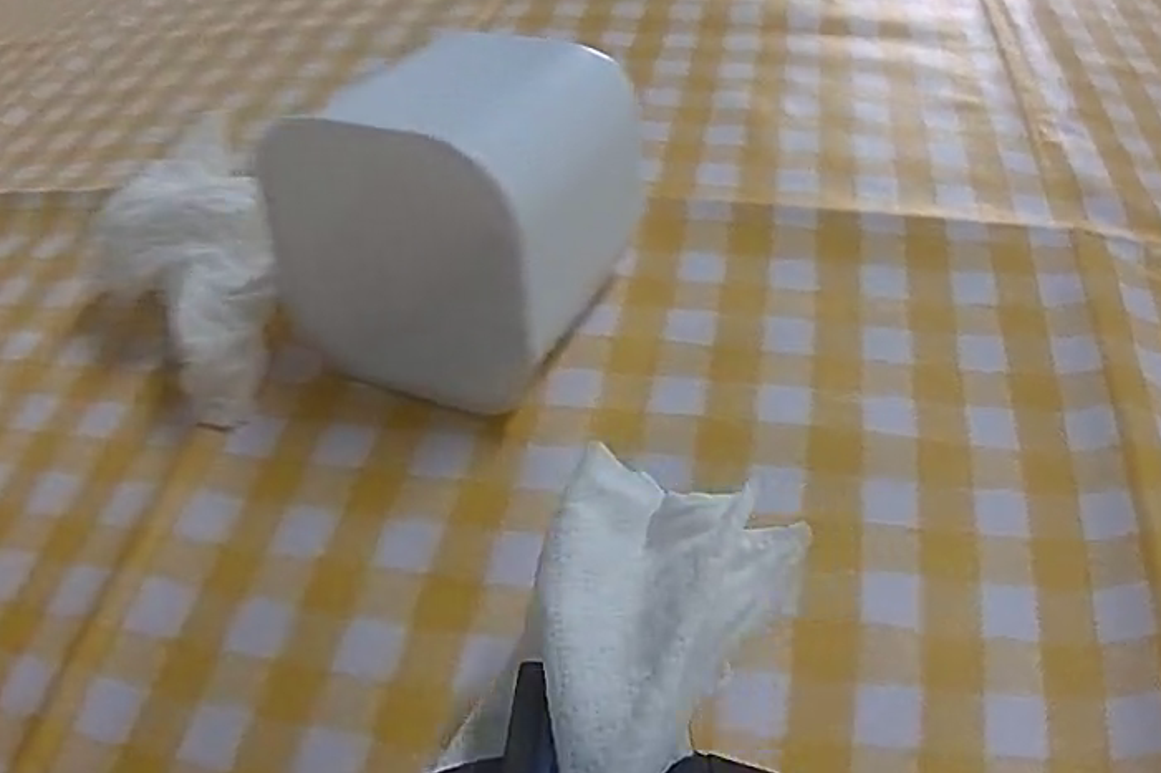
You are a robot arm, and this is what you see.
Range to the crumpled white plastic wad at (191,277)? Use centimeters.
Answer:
21.5 centimeters
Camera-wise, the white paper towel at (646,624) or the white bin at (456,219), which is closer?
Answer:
The white paper towel
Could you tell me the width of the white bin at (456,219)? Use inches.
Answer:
3.2 inches
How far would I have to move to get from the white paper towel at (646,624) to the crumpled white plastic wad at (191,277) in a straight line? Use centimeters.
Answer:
14.9 centimeters
